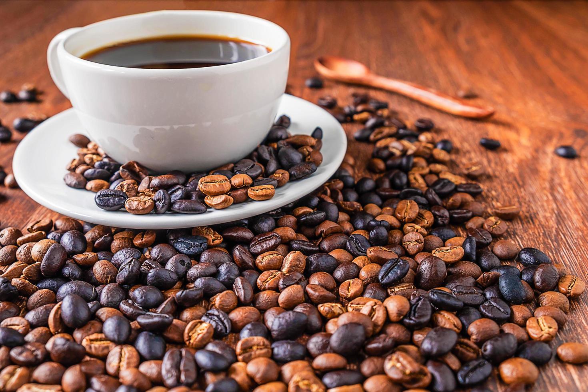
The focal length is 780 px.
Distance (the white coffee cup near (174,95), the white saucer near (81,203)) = 57mm.
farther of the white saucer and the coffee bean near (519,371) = The white saucer.
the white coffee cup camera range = 300mm.
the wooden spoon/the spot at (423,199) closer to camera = The spot at (423,199).
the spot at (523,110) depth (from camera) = 444mm.
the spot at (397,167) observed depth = 372mm.
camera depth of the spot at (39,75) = 489mm.
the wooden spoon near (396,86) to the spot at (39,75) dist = 223mm.
